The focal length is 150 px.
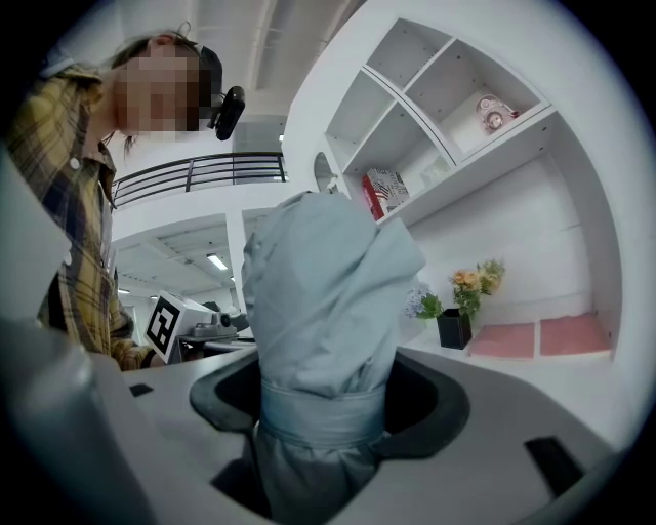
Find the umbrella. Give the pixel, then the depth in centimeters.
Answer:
[322, 298], 7.0 centimeters

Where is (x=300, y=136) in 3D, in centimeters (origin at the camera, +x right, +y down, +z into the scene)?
(-33.0, -158.1, 154.8)

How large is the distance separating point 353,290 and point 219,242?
136.14 inches

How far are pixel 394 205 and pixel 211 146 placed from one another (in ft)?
12.130

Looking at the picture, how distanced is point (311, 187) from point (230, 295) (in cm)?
502.8

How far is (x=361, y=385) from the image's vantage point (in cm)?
6.6

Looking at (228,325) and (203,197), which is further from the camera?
(203,197)

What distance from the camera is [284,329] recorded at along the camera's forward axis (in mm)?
69

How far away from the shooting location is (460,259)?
0.498 metres

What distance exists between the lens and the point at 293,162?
1913 mm

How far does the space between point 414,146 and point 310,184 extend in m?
1.230

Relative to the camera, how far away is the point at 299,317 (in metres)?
0.068

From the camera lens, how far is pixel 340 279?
7.3cm

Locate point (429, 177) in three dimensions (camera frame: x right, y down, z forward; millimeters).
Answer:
(311, -270, 384)

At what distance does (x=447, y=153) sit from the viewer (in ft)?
0.910

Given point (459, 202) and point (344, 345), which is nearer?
point (344, 345)

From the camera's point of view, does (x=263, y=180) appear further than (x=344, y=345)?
Yes

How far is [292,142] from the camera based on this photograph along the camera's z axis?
1.809m
